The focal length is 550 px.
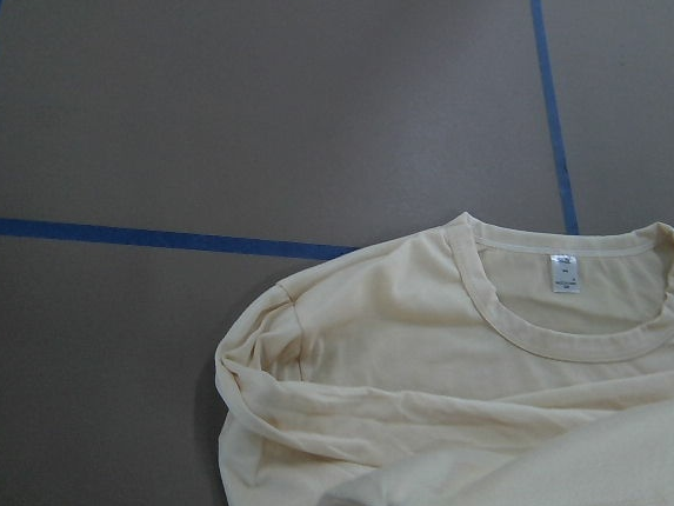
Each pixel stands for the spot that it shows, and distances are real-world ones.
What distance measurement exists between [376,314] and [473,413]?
0.081m

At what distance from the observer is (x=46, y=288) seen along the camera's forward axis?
0.305 meters

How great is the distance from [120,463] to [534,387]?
242mm

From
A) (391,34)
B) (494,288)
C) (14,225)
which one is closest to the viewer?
(14,225)

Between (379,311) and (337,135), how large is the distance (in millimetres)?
125

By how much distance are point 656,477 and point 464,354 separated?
11.7 cm

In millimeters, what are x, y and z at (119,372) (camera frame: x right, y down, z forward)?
(-118, 65, 299)

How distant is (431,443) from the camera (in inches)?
12.16

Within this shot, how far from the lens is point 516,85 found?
0.421 meters

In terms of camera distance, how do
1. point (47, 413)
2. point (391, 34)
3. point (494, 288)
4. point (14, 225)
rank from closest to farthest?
1. point (47, 413)
2. point (14, 225)
3. point (494, 288)
4. point (391, 34)

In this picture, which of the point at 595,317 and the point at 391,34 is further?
the point at 391,34

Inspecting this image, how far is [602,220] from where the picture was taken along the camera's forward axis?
1.297 feet

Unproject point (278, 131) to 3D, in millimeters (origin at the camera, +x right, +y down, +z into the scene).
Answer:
(-39, -81, 366)

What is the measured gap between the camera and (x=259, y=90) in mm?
374

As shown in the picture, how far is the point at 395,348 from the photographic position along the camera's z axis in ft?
1.089

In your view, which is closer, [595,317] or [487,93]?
[595,317]

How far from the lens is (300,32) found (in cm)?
39.6

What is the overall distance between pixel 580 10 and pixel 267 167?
31.4 cm

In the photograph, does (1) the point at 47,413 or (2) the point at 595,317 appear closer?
(1) the point at 47,413

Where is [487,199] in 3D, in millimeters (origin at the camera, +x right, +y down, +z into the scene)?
(106, -38, 382)

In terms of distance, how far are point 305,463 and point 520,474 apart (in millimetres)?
110

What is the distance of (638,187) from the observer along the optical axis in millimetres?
412

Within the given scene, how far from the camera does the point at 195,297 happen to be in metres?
0.320
